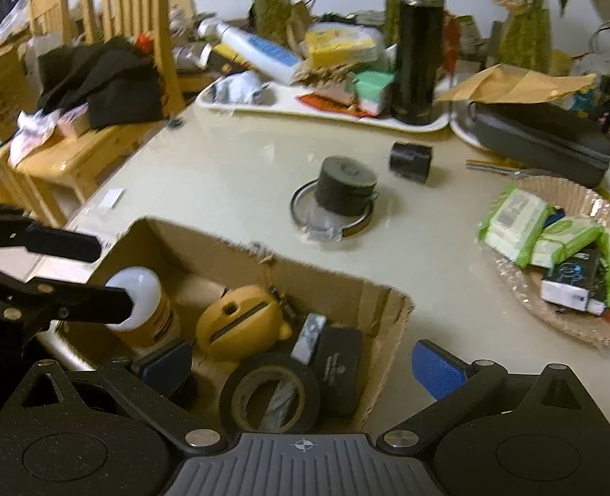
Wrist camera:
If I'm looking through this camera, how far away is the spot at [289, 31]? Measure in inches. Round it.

20 inches

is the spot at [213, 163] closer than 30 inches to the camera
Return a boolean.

True

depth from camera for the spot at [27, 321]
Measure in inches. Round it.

4 inches

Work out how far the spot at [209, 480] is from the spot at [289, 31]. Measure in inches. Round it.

25 inches

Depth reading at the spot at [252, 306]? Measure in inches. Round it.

10 inches

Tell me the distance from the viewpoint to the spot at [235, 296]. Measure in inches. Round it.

10 inches

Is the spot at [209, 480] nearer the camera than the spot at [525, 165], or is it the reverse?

The spot at [209, 480]

